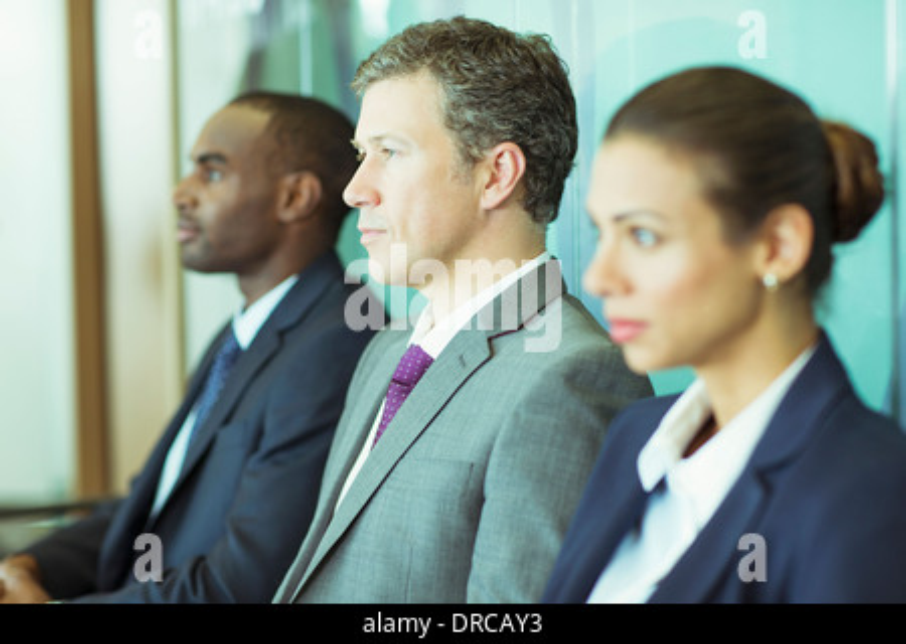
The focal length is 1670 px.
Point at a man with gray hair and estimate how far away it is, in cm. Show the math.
Pixel: (478, 341)
Opposite edges: (445, 598), (482, 23)
Span in pixels = √((482 - 445)² + (598 - 23)²) = 576 px
Actual span ≈ 52.0 cm
Depth = focal length · actual span / span in pixels = 1670 · 52.0 / 576 = 150.8 cm
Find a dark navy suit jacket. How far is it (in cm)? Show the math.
Pixel: (230, 465)
Opposite edges: (117, 602), (355, 288)
Span in pixels = √((355 - 117)² + (602 - 288)²) = 394 px
Actual span ≈ 42.6 cm
Depth = focal length · actual span / span in pixels = 1670 · 42.6 / 394 = 180.6 cm
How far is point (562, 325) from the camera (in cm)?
147.2
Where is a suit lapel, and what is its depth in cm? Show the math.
Pixel: (423, 397)
Opposite edges: (290, 586), (552, 260)
Span in pixels = √((552 - 290)² + (586 - 260)²) = 418 px
Actual span ≈ 37.4 cm
Depth = focal length · actual span / span in pixels = 1670 · 37.4 / 418 = 149.4 cm
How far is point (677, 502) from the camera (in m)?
1.233
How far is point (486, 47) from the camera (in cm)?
153.6
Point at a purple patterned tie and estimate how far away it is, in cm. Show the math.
Pixel: (403, 383)
Opposite edges: (371, 445), (421, 349)
Span in pixels = √((421 - 371)² + (445 - 349)²) = 108 px
Actual span ≈ 10.2 cm
Depth = focal length · actual span / span in pixels = 1670 · 10.2 / 108 = 157.7 cm
